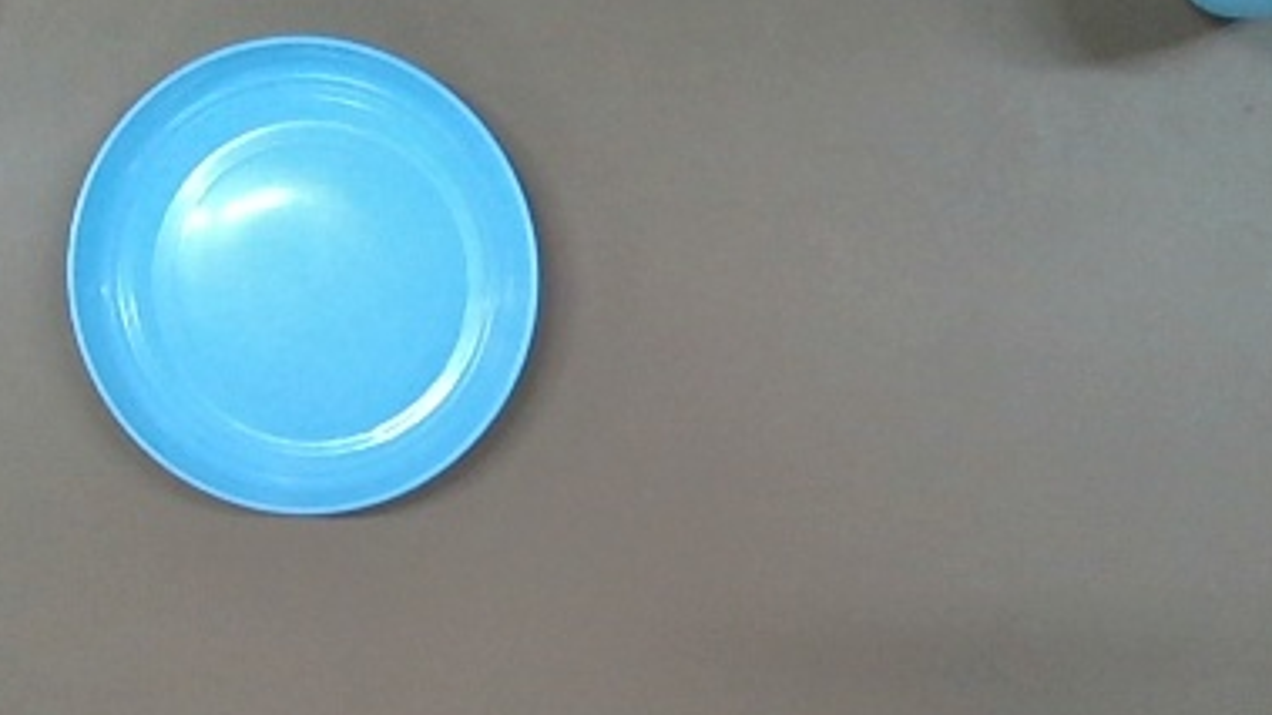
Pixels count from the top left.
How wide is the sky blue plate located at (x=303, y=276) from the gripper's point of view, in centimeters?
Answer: The real width of the sky blue plate located at (x=303, y=276) is roughly 20 cm.
